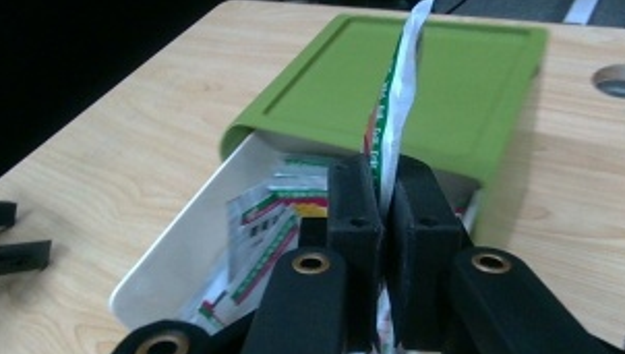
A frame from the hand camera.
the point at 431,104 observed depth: 0.22 meters
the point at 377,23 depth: 0.29 meters
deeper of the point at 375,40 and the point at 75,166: the point at 75,166
